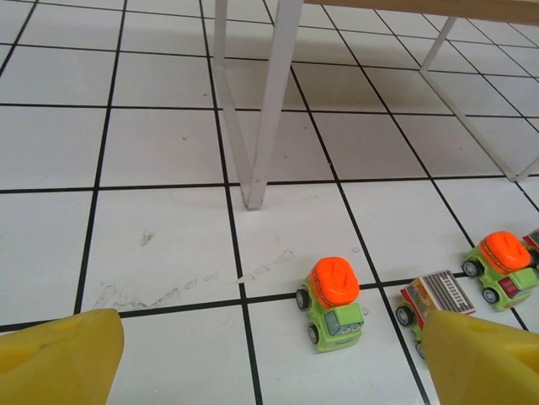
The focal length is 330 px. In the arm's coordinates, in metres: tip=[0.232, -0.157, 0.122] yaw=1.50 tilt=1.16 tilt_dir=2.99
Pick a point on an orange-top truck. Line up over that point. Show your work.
Orange-top truck: pixel (334, 302)
Where the gripper would land: (231, 399)
Error right in the image ~ 0.053 m
Error up in the image ~ 0.046 m
Image right, in the arm's axes = (cos(yaw), sin(yaw)) = (cos(1.50), sin(1.50)) = (0.071, 0.997)
Image up, in the arm's axes = (-sin(yaw), cos(yaw)) = (-0.997, 0.071)
Move = error right * image right + error up * image up = 0.053 * (0.071, 0.997) + 0.046 * (-0.997, 0.071) = (-0.042, 0.056) m
Target = tip + move = (0.232, -0.157) + (-0.042, 0.056) = (0.190, -0.101) m
Distance to move = sqrt((-0.042)**2 + 0.056**2) = 0.070 m
Lined up already (within 0.02 m)? 0.070 >= 0.02, so no
